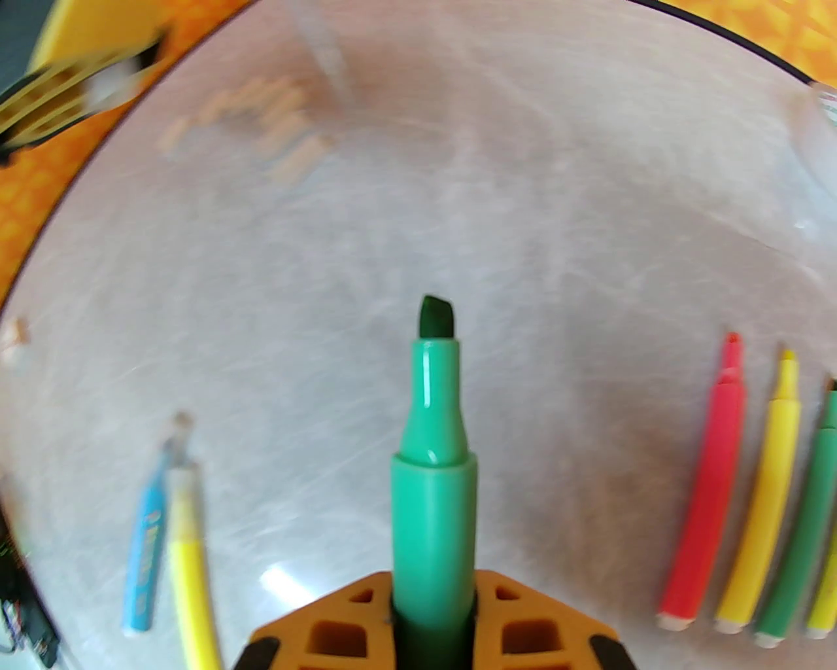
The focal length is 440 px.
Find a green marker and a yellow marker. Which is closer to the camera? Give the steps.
Green marker: pixel (434, 466), depth ≈ 6.8 cm
Yellow marker: pixel (199, 638), depth ≈ 15.7 cm
Comparison: 6.8 < 15.7
Answer: green marker
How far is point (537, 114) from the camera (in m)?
0.222
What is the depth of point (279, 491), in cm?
18.2
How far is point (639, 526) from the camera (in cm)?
14.7
